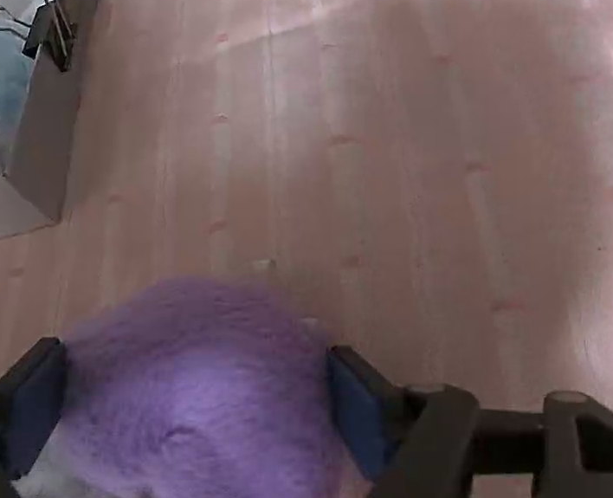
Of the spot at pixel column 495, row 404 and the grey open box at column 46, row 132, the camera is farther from the grey open box at column 46, row 132.
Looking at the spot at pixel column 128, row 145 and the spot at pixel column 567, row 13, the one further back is the spot at pixel column 128, row 145.
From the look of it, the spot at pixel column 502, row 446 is nine centimetres from the camera.
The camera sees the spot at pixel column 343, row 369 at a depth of twelve centimetres.
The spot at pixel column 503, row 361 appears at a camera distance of seventeen centimetres.
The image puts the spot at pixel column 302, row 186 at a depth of twenty-two centimetres.
